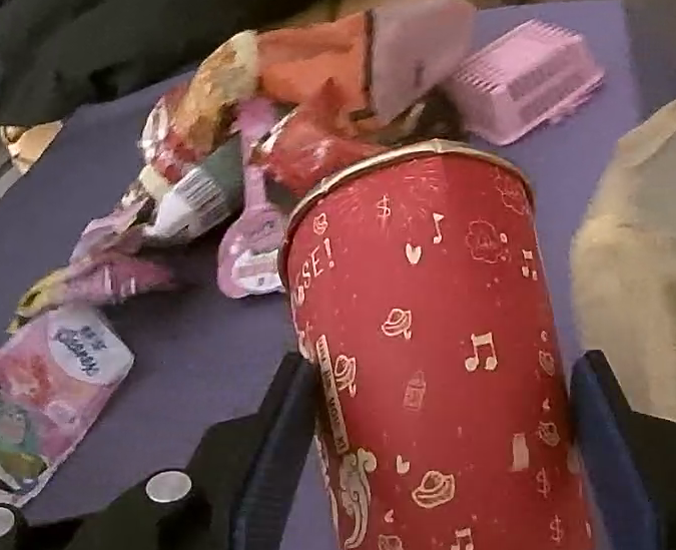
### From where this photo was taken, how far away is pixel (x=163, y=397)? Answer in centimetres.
27.7 centimetres

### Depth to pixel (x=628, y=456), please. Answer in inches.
3.2 inches

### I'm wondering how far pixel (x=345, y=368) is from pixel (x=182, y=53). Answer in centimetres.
52.5 centimetres

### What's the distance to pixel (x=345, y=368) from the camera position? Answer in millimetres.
118 millimetres

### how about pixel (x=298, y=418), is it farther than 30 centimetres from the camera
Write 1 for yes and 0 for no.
0

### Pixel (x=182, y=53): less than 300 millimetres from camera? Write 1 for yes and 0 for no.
0

